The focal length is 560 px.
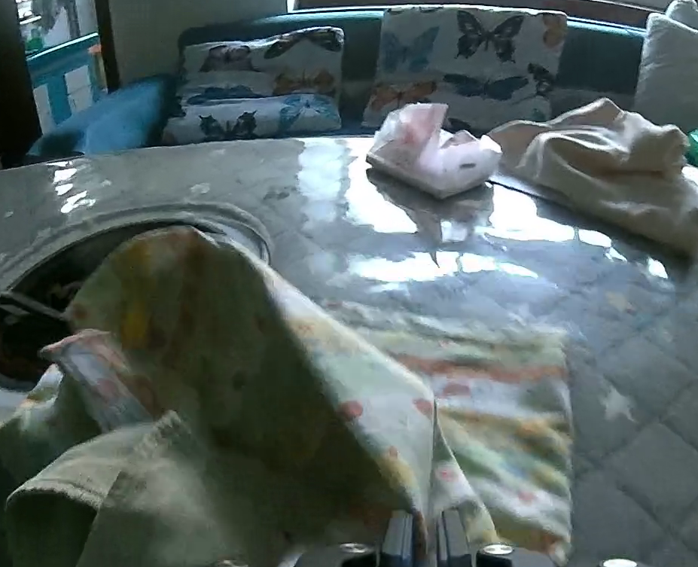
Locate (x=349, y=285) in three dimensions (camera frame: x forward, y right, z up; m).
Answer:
(0.393, 0.000, -0.002)

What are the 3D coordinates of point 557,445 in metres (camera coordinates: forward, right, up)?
(0.243, 0.098, -0.075)

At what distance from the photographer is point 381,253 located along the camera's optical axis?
429 mm

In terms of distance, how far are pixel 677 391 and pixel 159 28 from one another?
232.6 cm

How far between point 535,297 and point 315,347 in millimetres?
223

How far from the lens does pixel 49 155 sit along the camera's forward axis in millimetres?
1493

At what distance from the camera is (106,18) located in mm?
2061

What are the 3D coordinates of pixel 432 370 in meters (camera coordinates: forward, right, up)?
(0.305, 0.046, -0.048)

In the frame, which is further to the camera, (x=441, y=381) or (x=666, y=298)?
(x=666, y=298)

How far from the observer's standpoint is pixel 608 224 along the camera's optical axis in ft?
1.504

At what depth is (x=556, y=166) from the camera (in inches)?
19.57

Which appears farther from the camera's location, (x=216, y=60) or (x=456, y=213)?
(x=216, y=60)

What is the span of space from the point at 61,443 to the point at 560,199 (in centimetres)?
44.8

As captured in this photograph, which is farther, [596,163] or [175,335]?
[596,163]

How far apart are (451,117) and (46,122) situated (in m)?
2.588

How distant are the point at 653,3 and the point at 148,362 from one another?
274.9 cm

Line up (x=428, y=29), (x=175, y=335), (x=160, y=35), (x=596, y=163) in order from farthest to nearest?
(x=160, y=35) > (x=428, y=29) > (x=596, y=163) > (x=175, y=335)

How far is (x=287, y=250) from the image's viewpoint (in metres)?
0.447

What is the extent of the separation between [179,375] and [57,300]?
0.274 meters

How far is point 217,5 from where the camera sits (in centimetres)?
198.6

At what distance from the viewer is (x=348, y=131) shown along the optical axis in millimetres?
1767

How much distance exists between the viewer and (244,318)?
212mm

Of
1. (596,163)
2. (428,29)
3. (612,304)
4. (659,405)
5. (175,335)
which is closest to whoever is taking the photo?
(175,335)
